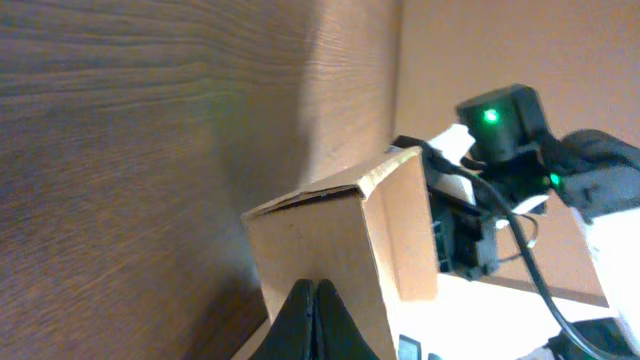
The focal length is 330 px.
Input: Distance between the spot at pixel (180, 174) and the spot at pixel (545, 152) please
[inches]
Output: 12.5
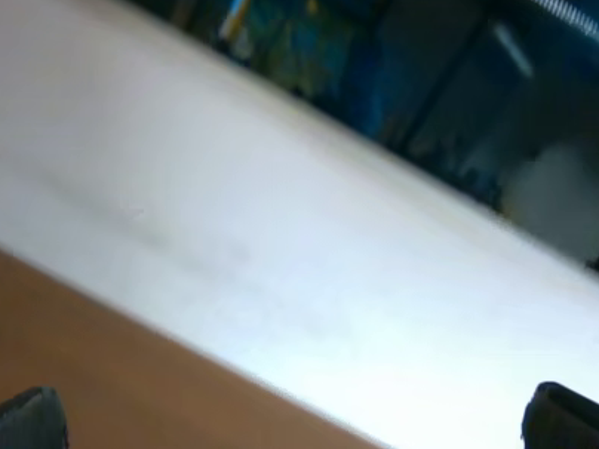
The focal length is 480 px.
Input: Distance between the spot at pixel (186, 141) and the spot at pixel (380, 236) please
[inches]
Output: 11.6
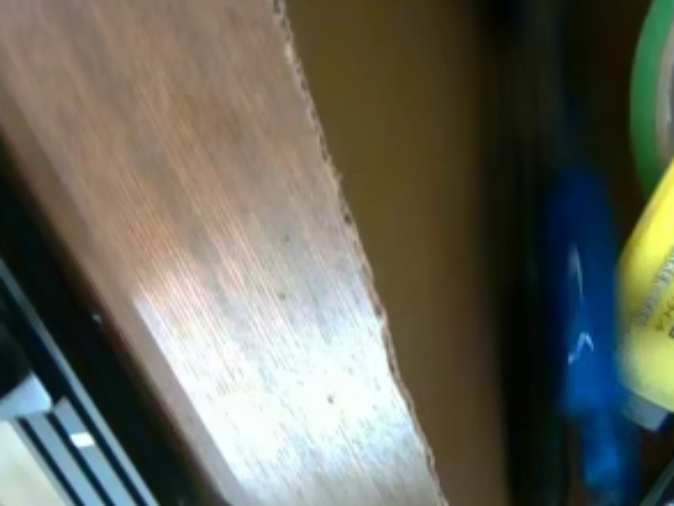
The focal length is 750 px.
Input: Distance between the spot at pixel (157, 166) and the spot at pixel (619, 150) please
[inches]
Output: 5.8
